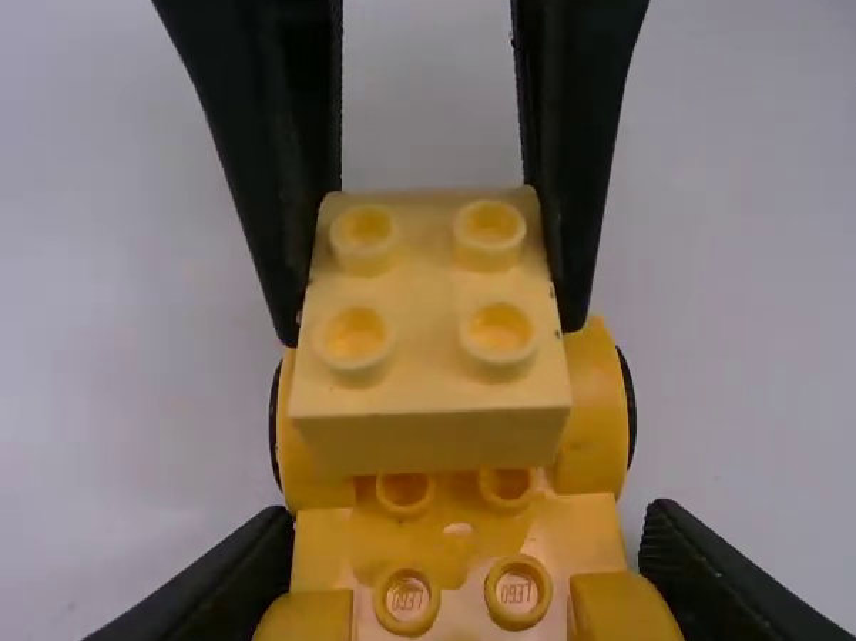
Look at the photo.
### Need the left-right offset of the yellow block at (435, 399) wrt the fingertips. Tell me briefly.
Roughly 0.4cm to the left for the yellow block.

### What's the hand-relative offset to the studs? Answer in a sentence.
Move the gripper 1.0cm to the left, 1.4cm up and 0.6cm back.

### Compute the depth of the yellow block in camera coordinates. Tell me briefly.
Depth: 6.3cm.

